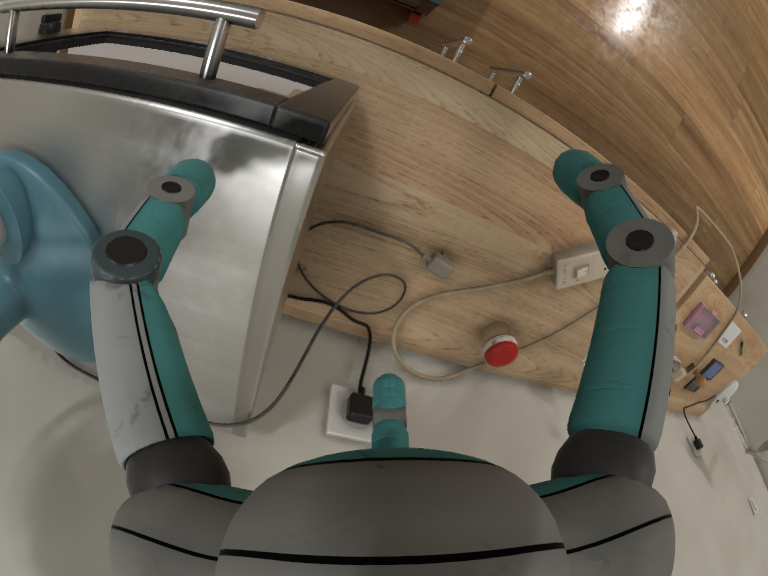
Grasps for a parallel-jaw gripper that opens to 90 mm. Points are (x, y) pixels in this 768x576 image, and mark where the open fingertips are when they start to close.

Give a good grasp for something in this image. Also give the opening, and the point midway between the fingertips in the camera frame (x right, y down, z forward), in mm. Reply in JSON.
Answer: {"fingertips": [[416, 260], [426, 238]], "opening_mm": 38, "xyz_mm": [52, -54, 480]}

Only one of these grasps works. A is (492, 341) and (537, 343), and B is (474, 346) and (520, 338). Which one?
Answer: B

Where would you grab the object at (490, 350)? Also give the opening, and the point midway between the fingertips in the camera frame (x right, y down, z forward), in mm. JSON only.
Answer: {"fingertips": [[476, 351], [520, 335]], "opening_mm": 82, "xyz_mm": [197, 95, 567]}

